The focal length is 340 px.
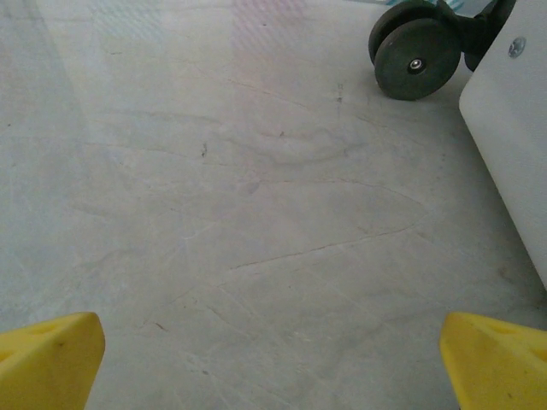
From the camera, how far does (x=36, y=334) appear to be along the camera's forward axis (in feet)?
0.252

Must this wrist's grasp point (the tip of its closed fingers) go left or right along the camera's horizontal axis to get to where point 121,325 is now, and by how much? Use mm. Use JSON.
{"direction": "left", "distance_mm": 63}

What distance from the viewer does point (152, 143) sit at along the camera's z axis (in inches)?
8.22

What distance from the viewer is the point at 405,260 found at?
172mm

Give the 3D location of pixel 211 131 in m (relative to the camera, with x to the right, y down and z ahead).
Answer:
(-0.037, -0.049, 0.220)

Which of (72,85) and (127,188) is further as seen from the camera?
(72,85)

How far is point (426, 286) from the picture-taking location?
6.46 inches

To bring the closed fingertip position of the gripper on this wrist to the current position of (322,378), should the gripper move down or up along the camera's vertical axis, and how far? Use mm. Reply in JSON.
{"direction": "down", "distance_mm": 35}

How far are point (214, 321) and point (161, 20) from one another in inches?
11.25

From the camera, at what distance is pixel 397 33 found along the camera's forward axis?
0.738 ft

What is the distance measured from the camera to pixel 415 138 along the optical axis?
0.233m

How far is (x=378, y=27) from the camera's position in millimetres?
247

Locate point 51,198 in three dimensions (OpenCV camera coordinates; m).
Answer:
(-0.116, -0.004, 0.178)

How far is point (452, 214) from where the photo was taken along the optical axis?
19.4 cm

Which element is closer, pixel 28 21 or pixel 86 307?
pixel 86 307

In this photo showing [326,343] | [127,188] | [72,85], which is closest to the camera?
[326,343]

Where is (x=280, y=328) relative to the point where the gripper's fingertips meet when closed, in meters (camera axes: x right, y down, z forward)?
(0.004, 0.018, 0.053)

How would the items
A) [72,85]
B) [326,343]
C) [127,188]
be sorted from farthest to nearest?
[72,85]
[127,188]
[326,343]

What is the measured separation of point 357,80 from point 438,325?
7.75 inches

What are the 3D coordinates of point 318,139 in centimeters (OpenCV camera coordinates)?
(3.3, -4.4, 22.4)

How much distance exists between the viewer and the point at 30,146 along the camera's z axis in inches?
7.85

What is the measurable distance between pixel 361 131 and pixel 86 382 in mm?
208

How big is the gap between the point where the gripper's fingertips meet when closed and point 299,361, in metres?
0.056

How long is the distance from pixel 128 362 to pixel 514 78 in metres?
0.225

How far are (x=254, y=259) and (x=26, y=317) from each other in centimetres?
10.1

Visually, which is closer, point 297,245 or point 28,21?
point 297,245

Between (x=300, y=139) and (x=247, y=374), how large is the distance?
0.145 metres
